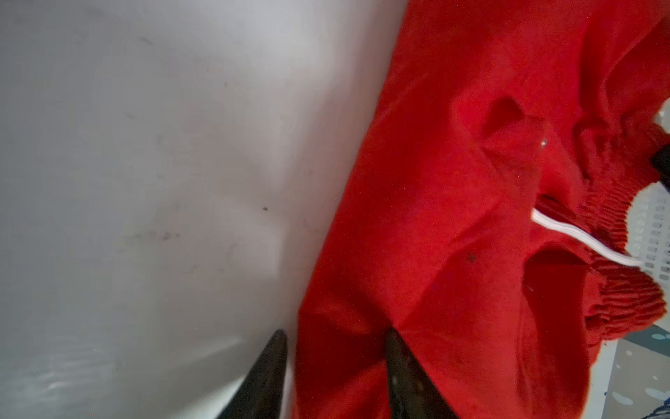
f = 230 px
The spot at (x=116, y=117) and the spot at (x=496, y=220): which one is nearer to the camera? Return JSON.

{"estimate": "spot at (x=116, y=117)"}

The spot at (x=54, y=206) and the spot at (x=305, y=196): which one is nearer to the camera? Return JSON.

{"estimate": "spot at (x=54, y=206)"}

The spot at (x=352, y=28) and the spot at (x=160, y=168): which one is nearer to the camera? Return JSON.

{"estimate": "spot at (x=160, y=168)"}

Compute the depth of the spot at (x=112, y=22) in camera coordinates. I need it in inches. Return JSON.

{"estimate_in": 2.3}

